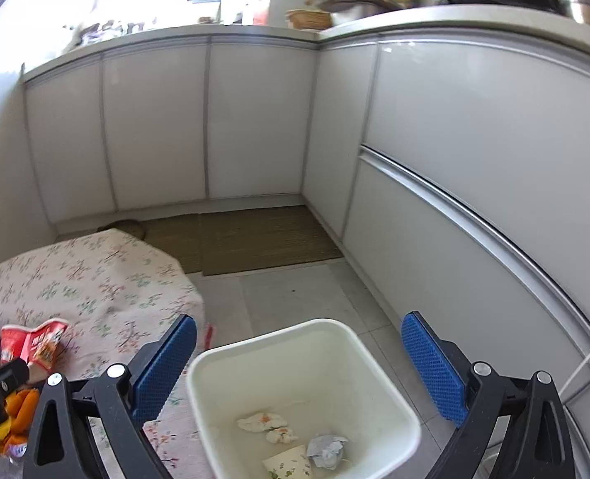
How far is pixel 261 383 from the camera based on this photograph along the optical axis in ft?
1.141

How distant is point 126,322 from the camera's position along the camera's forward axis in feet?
0.937

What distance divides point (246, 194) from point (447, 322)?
86.3 centimetres

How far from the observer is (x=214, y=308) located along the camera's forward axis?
25.62 inches

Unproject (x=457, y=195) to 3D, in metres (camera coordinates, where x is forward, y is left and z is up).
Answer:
(0.374, -0.279, 0.078)

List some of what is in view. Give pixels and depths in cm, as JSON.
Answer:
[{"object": "white bin", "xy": [387, 386], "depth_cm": 25.3}, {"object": "brown mat", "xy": [254, 237], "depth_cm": 93.2}, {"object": "paper cup", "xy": [290, 465], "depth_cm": 30.5}, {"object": "grey paper ball", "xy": [325, 450], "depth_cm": 32.4}]

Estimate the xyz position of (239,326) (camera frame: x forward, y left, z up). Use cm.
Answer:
(61.2, 14.2, -22.0)

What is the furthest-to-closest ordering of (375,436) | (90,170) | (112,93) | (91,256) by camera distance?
(90,170) → (112,93) → (91,256) → (375,436)

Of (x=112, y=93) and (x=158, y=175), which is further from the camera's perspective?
(x=158, y=175)

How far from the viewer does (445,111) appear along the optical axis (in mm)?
360

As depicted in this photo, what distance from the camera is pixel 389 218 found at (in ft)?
1.862

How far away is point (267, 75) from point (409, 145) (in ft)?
1.956

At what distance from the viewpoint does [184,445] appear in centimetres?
17.4

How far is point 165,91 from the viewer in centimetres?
68.7

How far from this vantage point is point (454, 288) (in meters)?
0.394

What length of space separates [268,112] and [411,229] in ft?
2.179

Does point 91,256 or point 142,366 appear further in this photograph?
point 91,256

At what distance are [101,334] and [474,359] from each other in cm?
59.9
